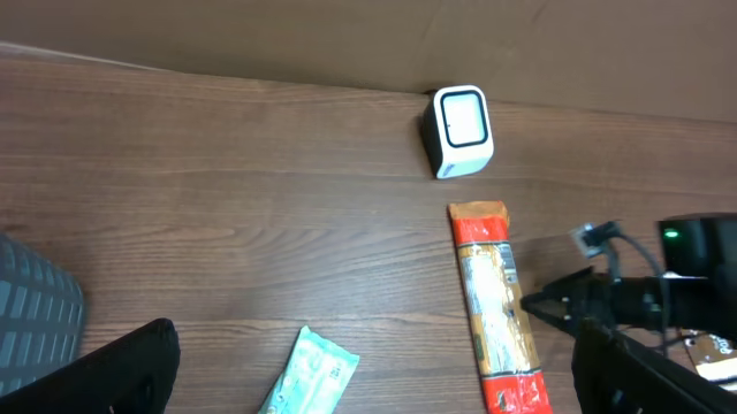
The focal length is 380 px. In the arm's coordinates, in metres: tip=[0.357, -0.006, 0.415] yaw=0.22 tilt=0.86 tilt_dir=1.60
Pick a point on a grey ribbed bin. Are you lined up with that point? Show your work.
Grey ribbed bin: pixel (42, 300)
Where the gripper would land, going straight down: (296, 352)
Error right in the picture ≈ -0.240 m
Error up in the picture ≈ 0.039 m
Picture right, in the arm's axes = (cos(yaw), sin(yaw)) = (cos(0.22), sin(0.22)) = (0.976, 0.218)
Picture up, in the arm's axes = (-sin(yaw), cos(yaw)) = (-0.218, 0.976)
Move = error right × picture right + error up × picture up = -0.240 × (0.976, 0.218) + 0.039 × (-0.218, 0.976) = (-0.243, -0.014) m
Target = tip + move = (0.357, -0.006) + (-0.243, -0.014) = (0.114, -0.020) m
Distance to move = √((-0.243)² + (-0.014)²) = 0.243 m
Lined up (within 0.02 m)? 0.243 ≥ 0.02, so no
